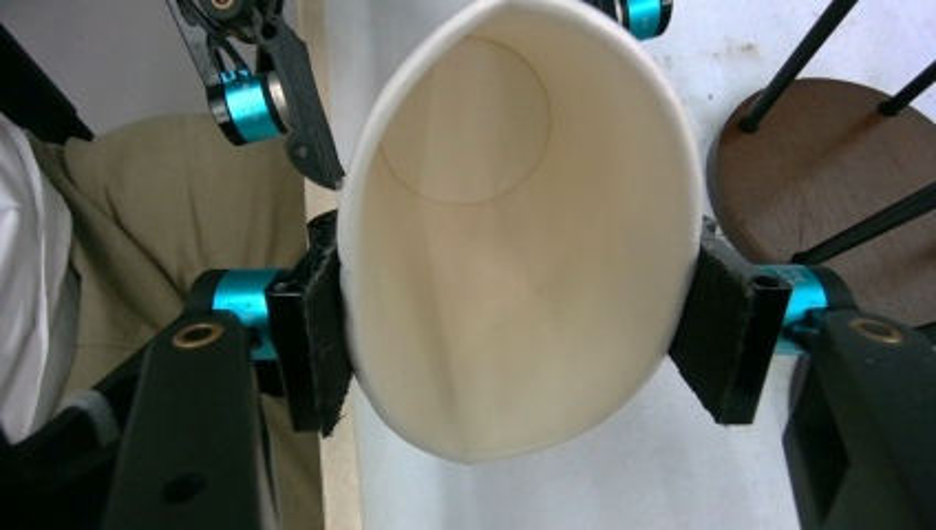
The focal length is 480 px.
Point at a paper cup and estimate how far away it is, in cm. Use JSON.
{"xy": [513, 237], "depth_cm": 12.9}
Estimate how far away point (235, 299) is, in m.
0.073
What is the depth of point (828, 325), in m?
0.066
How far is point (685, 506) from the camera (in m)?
0.167
